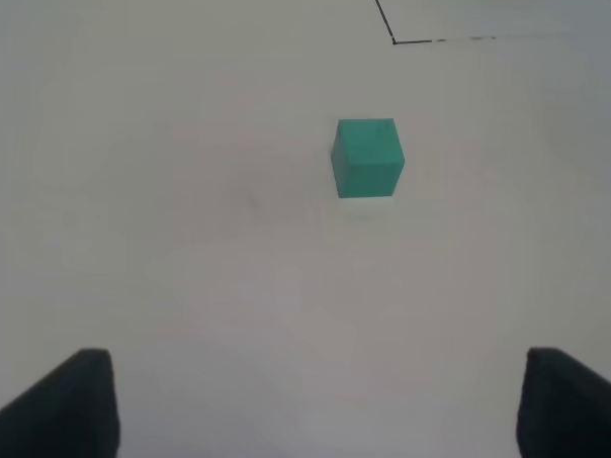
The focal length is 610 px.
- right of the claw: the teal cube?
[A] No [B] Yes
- [B]
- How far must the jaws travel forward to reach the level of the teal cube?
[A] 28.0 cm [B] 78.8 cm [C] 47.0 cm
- [A]
